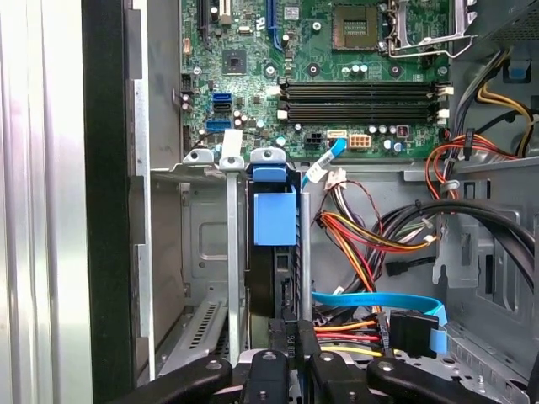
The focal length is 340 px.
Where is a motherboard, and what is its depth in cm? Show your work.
Pixel: (301, 75)
Endpoints: (181, 79), (448, 79)
Apparent size = 448 - 181 = 267 px
Actual size ≈ 24.2 cm
Distance = focal length · actual size / apparent size = 340 · 24.2 / 267 = 30.8 cm
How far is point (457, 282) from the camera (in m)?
0.268
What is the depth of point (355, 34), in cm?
29.9
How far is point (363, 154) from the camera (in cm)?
30.6
